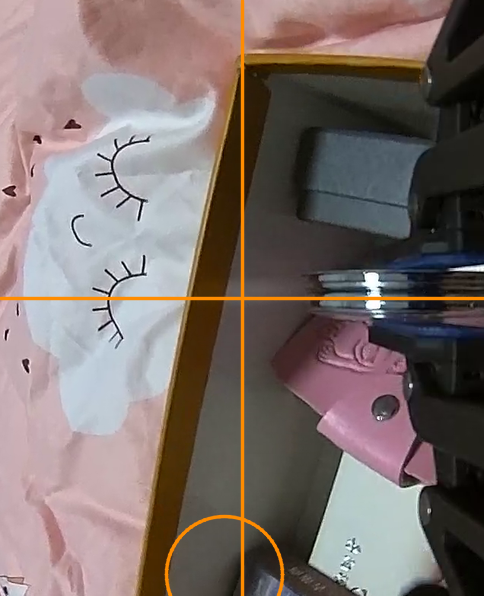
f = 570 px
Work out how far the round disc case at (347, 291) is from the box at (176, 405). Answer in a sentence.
The actual distance between the round disc case at (347, 291) and the box at (176, 405) is close to 0.085 m.

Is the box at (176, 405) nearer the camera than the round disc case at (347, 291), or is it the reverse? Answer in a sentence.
Comparing the box at (176, 405) with the round disc case at (347, 291), the nearer to the camera is the round disc case.

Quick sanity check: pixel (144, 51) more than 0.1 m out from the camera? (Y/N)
Y

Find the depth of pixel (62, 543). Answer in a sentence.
The camera is separated from pixel (62, 543) by 0.408 m.

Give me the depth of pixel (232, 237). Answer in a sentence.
Along the camera's viewing axis, pixel (232, 237) is 0.188 m out.

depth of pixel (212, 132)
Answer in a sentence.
From the lens, pixel (212, 132) is about 0.297 m away.

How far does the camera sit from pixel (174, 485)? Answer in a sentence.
The depth at pixel (174, 485) is 0.201 m.

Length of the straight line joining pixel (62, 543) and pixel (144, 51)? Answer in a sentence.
Measured in 3D, the distance from pixel (62, 543) to pixel (144, 51) is 0.361 m.

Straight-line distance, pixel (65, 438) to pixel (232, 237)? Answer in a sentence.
Between pixel (65, 438) and pixel (232, 237), the distance is 0.248 m.

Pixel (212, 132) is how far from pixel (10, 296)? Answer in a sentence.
The real-world distance between pixel (10, 296) and pixel (212, 132) is approximately 0.298 m.

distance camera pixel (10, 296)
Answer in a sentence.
Seen from the camera, pixel (10, 296) lies at a depth of 0.500 m.

